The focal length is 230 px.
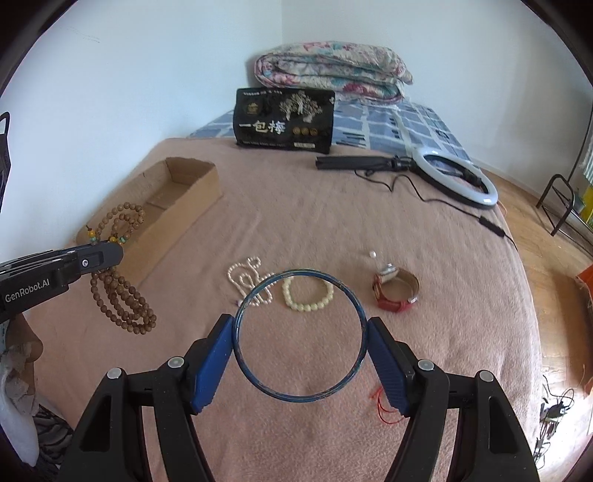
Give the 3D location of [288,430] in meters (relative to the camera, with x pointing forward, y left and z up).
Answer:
(0.175, 0.010, -0.167)

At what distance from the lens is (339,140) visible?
57.4 centimetres

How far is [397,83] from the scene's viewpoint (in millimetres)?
738

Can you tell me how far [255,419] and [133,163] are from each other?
69.6cm

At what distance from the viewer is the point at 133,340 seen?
224mm

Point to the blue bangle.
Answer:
[301,399]

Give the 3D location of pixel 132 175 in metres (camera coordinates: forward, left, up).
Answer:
(0.476, 0.458, 0.226)

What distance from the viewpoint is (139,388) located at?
0.056 meters

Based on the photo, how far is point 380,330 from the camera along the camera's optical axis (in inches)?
3.69

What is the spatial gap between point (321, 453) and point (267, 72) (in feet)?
4.231

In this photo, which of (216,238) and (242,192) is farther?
(242,192)

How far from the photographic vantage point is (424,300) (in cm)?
25.7

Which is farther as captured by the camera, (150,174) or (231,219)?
(150,174)

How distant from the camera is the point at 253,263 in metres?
0.299

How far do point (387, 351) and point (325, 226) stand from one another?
0.273m

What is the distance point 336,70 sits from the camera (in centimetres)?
78.0

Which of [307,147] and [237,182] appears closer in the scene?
[237,182]

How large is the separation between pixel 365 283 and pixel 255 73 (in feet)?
3.686

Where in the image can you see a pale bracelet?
(308,295)

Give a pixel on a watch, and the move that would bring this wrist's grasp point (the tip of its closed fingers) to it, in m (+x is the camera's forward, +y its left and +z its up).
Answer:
(397,293), offset (0.137, -0.123, -0.009)
